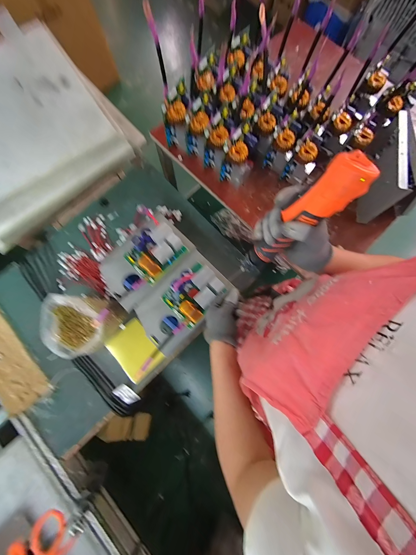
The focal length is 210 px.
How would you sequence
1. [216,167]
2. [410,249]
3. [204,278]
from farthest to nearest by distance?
[410,249], [216,167], [204,278]

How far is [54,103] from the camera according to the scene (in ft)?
2.318

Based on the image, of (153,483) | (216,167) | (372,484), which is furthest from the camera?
(153,483)

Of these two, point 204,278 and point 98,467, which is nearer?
point 204,278

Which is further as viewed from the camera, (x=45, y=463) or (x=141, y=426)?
(x=141, y=426)

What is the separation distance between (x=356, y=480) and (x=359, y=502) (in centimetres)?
1.1

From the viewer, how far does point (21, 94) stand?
2.327 ft

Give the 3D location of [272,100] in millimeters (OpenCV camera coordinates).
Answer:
(182, -505, 596)

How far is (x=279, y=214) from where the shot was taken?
295 millimetres

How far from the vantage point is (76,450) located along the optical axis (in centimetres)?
61.2

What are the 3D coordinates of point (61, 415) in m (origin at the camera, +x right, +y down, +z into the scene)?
(-0.434, 0.407, 0.597)

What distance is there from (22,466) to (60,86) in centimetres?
121.1

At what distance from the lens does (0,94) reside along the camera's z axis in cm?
71.1

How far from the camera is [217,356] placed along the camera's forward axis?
0.411 metres

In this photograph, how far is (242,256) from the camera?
2.318 feet

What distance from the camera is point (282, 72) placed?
2.095 feet

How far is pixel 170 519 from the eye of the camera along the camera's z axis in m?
1.076

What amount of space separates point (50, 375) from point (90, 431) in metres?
0.210

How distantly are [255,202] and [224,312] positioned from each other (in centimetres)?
43.2

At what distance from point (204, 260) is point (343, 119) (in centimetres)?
58.2

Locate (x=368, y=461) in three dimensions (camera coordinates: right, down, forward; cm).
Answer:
(11.4, 13.0, 14.4)

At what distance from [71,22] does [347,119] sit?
6.364 feet
